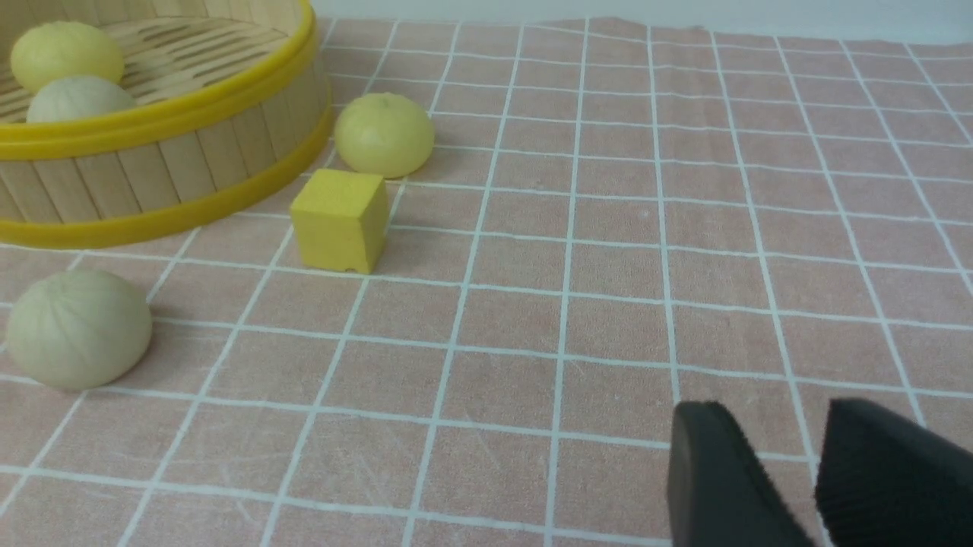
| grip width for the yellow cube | 1.8 inches |
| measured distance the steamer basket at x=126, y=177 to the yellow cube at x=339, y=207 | 4.2 inches |
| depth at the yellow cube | 12.3 inches |
